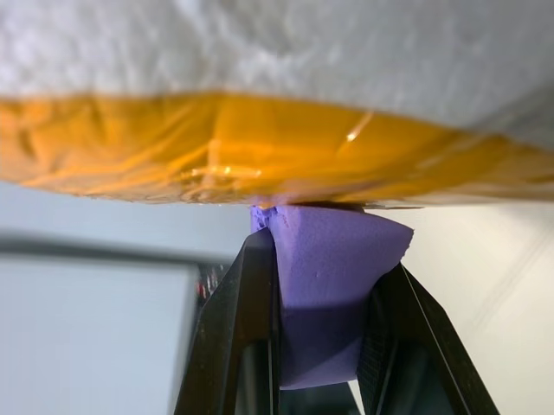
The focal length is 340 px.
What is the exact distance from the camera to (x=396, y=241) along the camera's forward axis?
0.07m

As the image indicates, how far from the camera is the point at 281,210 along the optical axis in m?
0.07

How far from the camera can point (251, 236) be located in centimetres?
8.0

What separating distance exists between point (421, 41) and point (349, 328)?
5.5cm

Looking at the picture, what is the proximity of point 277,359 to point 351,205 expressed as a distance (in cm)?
3.1

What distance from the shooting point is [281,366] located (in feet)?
0.24

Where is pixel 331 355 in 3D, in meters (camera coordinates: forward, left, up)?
(0.073, -0.012, -0.032)

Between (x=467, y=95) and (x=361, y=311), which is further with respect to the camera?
(x=361, y=311)

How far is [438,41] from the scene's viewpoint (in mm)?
37

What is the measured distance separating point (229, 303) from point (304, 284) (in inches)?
0.56

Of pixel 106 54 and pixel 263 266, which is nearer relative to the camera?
pixel 106 54

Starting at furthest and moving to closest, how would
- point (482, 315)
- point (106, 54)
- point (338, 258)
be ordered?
point (482, 315), point (338, 258), point (106, 54)

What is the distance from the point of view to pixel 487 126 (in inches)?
1.77

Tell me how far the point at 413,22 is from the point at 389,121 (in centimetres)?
1.6

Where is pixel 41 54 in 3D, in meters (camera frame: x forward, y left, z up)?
(0.036, 0.025, 0.016)

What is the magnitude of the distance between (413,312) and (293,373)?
29mm

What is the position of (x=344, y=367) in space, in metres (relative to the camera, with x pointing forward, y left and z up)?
(0.075, -0.015, -0.035)

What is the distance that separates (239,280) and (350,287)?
22mm

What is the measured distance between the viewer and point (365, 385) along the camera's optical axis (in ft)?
0.23

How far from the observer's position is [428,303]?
6.6 centimetres

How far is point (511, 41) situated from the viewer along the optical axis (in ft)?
0.12

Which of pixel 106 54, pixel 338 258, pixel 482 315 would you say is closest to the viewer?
pixel 106 54

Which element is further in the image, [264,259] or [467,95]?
[264,259]
